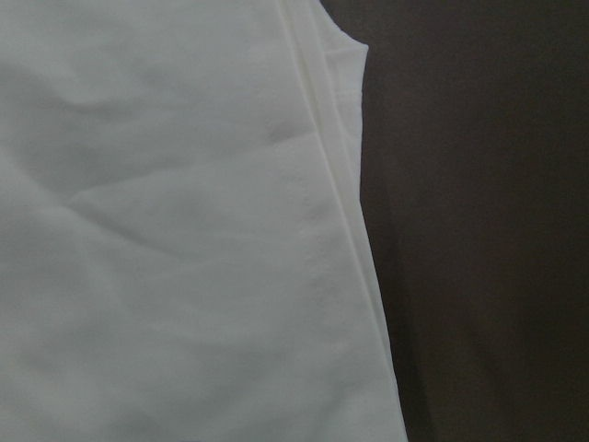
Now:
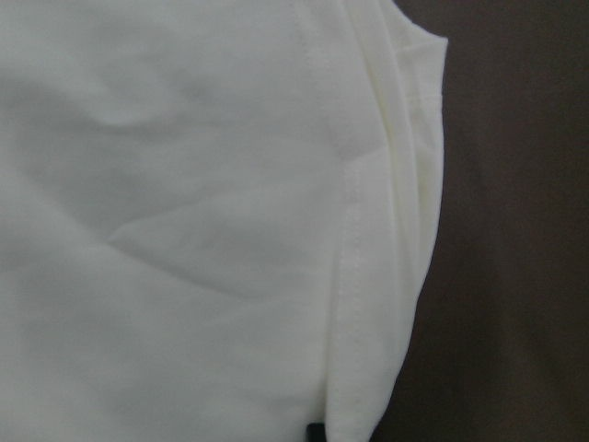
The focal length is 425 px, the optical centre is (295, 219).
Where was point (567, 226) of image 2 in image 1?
[496, 195]
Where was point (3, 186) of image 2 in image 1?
out of view
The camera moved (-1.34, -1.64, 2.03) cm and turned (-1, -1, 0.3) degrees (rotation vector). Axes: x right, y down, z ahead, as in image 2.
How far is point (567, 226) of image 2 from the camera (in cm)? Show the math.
In image 1: (496, 195)
Lens distortion: small
Without the rotation = (496, 195) rotated by (1, 1, -0.3) degrees = (505, 186)
Parallax in x = 505 - 567 = -62 px
Pixels from centre = 505 - 295 = 210 px
Depth = (focal length * move right - pixels from centre * move ahead) / parallax = (425 * (-1.34) - 210 * 2.03) / (-62) = (-569.5 - 426.3) / (-62) = -995.8 / (-62) = 16.1 cm
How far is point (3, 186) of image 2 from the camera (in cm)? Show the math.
In image 1: out of view, so can't triangulate
Depth ~ 16.4 cm
